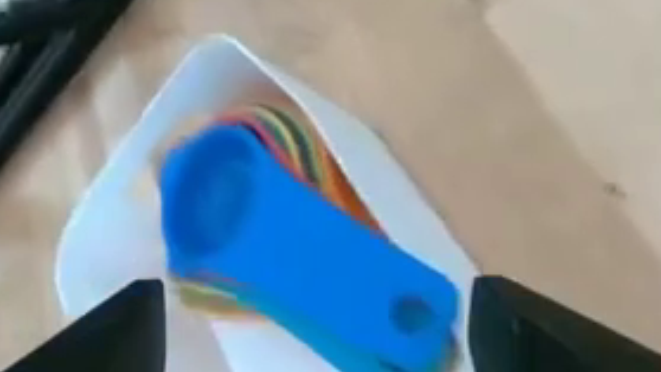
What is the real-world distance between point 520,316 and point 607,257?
174 millimetres

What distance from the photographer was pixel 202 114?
0.306m

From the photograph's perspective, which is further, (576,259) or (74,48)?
(74,48)

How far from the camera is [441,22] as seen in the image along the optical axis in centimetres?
31.9

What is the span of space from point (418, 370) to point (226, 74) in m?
0.136

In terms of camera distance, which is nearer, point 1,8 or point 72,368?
point 72,368

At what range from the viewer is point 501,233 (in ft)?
0.921

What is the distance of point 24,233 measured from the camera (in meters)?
0.523

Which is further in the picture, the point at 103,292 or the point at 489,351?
the point at 103,292

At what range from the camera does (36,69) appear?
0.527 m

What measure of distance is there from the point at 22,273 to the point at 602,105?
401 millimetres

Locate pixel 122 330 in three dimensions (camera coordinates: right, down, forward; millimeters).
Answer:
(-23, 16, 83)

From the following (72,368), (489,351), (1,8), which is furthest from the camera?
(1,8)

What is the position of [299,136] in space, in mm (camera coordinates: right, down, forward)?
(-12, -18, 273)

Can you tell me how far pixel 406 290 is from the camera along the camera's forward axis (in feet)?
0.748

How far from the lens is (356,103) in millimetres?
341

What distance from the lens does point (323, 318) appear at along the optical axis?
235 mm

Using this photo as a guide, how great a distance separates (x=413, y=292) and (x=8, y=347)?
0.375 m

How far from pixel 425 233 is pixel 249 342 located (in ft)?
0.365

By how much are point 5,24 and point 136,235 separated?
0.731 ft

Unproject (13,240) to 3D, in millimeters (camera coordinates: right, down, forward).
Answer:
(-229, 39, 532)

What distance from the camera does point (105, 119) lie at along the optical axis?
482 millimetres

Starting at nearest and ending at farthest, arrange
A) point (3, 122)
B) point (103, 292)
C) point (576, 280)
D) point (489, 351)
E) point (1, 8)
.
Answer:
point (489, 351) → point (576, 280) → point (103, 292) → point (1, 8) → point (3, 122)
